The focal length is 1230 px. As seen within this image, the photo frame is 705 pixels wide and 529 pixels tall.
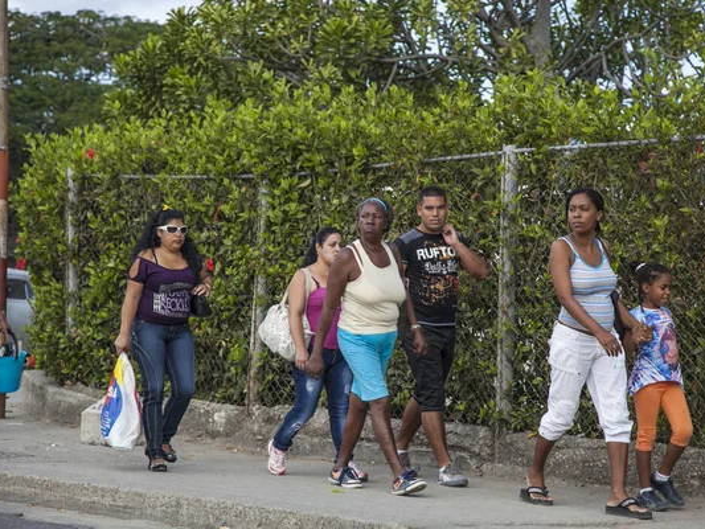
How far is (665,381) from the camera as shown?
22.8 ft

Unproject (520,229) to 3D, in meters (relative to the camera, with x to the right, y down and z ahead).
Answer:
(1.10, -0.23, 8.02)

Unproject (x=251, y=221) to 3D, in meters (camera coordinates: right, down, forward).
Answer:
(-0.81, -0.34, 9.84)

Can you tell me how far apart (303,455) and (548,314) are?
8.17ft

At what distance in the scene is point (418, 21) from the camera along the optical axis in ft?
47.8

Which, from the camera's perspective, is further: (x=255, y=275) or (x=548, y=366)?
(x=255, y=275)

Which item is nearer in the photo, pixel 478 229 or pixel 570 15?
pixel 478 229

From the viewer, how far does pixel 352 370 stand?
747 centimetres

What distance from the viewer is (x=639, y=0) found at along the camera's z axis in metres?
15.9

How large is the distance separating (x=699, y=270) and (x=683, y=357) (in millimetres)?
543

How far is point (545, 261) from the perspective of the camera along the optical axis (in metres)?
7.95

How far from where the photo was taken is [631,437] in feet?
25.2

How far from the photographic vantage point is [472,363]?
8.38 metres

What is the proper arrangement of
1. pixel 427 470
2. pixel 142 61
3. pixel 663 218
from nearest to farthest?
1. pixel 663 218
2. pixel 427 470
3. pixel 142 61

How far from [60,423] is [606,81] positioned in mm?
8494

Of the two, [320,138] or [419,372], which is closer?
[419,372]

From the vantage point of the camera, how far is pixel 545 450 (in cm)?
708

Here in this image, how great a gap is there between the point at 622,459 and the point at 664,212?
1527mm

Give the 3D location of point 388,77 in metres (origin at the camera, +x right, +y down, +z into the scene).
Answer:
(0.45, -2.33, 15.27)

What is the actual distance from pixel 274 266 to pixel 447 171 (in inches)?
69.4

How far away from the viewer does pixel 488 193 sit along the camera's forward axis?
27.2ft

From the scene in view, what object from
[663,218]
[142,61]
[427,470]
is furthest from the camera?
[142,61]

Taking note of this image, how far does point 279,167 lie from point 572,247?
3.29m
